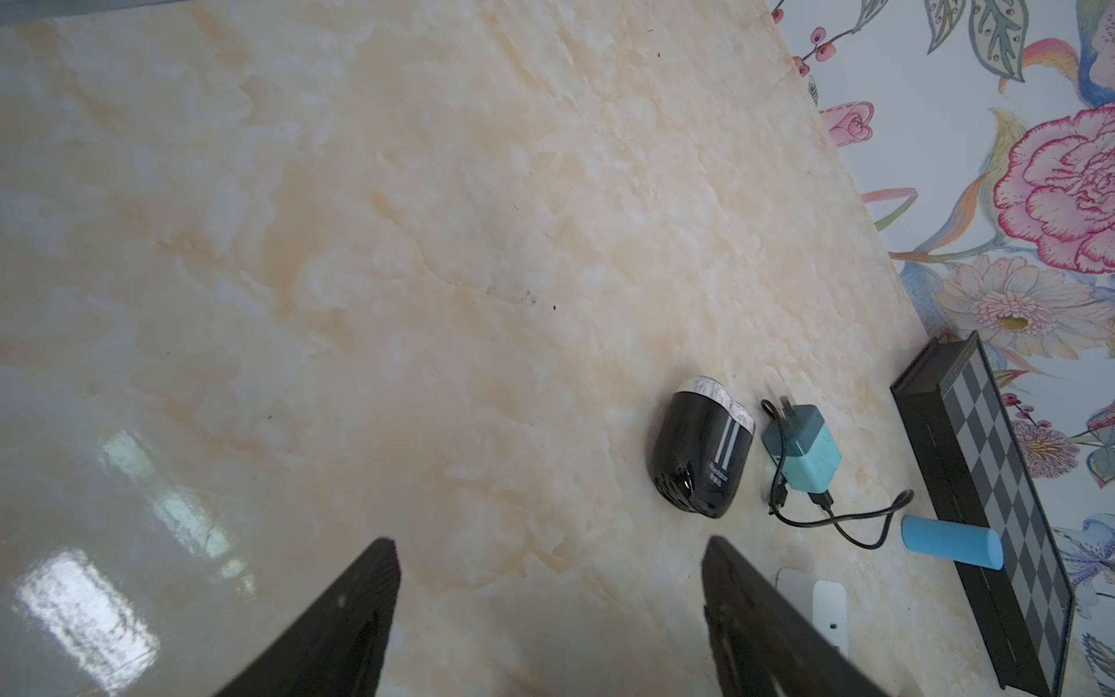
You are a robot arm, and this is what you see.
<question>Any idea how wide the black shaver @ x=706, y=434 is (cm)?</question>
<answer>5.2 cm</answer>
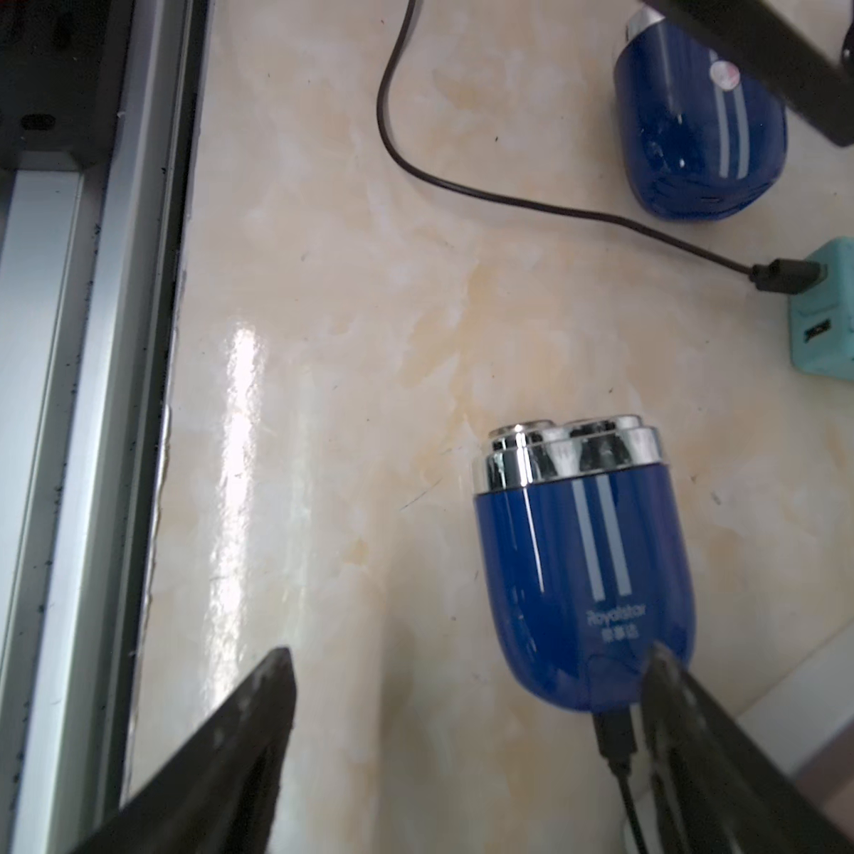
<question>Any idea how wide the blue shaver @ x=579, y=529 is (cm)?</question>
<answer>5.3 cm</answer>
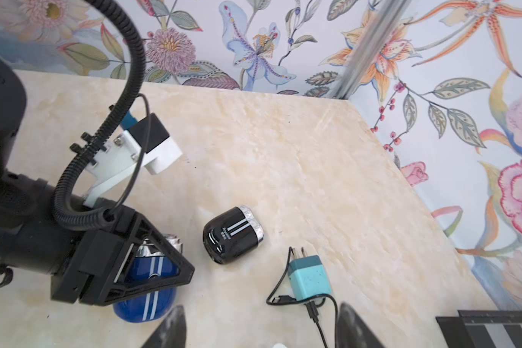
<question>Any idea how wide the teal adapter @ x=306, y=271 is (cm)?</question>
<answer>4.5 cm</answer>
